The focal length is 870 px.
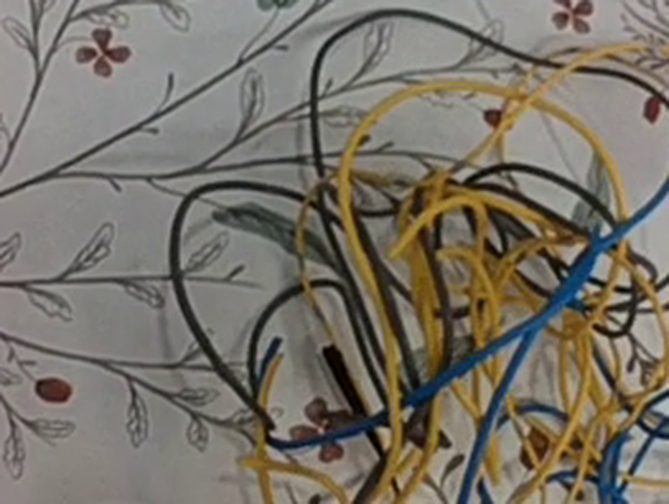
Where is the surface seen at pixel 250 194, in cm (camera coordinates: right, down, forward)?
(-2.0, -1.3, 20.4)

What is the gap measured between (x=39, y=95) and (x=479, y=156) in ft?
0.362

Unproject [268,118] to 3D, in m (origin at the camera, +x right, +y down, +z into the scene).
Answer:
(-0.016, -0.032, 0.208)

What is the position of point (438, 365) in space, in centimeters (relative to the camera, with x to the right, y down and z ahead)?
(2.4, 2.7, 20.3)

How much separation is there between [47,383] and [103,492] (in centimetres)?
2.7

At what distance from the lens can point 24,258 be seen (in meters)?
0.190

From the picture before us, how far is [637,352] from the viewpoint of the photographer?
22.2cm

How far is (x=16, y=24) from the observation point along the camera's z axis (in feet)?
0.644

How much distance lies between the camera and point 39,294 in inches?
7.48

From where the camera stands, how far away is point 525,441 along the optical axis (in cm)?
21.1

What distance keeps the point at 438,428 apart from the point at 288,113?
8.4 cm

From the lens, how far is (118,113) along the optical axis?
0.199m

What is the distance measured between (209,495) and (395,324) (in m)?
0.058

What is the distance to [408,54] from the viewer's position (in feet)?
0.717

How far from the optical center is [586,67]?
0.230 metres

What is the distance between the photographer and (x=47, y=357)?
0.189 meters

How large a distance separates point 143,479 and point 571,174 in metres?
0.133
